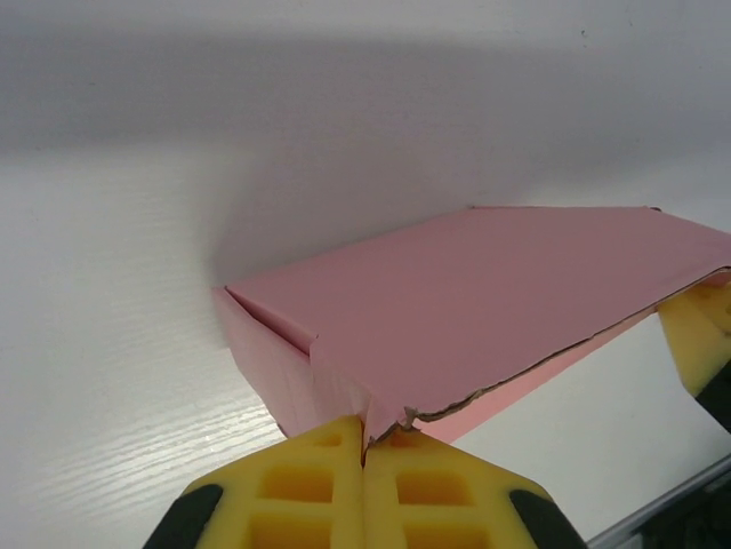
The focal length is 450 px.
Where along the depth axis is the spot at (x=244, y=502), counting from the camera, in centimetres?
About 6.0 cm from the camera.
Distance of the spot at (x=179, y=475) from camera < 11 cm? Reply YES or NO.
NO
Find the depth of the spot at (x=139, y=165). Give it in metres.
The spot at (x=139, y=165) sits about 0.182 m away.
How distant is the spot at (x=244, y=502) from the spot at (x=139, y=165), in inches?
Close to 6.4 in.
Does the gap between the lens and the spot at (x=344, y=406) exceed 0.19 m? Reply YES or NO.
NO
